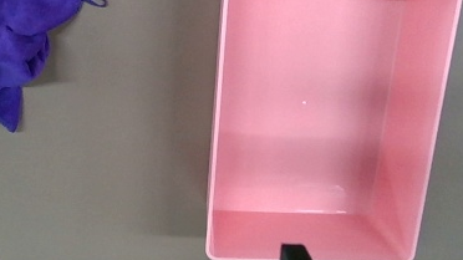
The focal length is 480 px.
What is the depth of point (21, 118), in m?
0.604
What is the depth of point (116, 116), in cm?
60.6
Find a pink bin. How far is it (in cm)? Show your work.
Location: (334, 62)
Opposite edges: (215, 113), (437, 129)
Size in the image = √((437 − 215)² + (129 − 113)²) = 223 px
True size ≈ 25.0 cm
Distance = focal length × true size ÷ size in the image = 480 × 25.0 ÷ 223 = 53.8 cm
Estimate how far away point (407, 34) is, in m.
0.576
